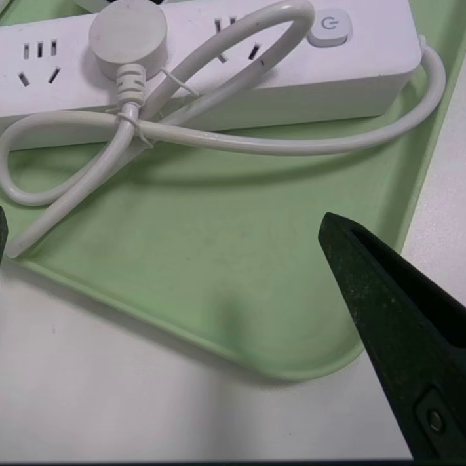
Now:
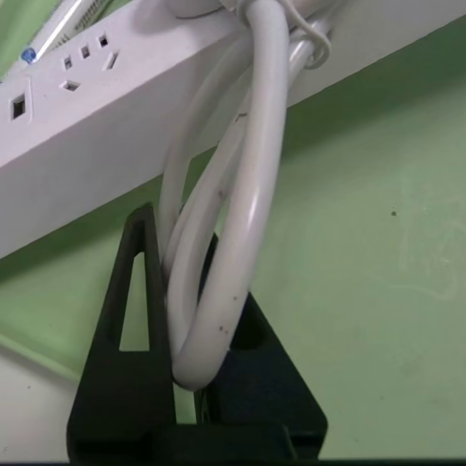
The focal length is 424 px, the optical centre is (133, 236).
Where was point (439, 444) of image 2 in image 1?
[217, 285]
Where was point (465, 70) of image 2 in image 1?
hidden
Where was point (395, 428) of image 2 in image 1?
[192, 277]
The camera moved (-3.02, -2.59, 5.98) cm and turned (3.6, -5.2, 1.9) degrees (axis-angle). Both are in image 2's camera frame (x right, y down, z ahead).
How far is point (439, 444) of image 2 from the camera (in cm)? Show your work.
Match in image 1: (217, 285)
Lens distortion: too large to triangulate
Depth by eye ≈ 11.2 cm
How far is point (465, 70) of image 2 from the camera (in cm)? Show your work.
Match in image 1: hidden, so can't triangulate
Depth by eye ≈ 14.2 cm
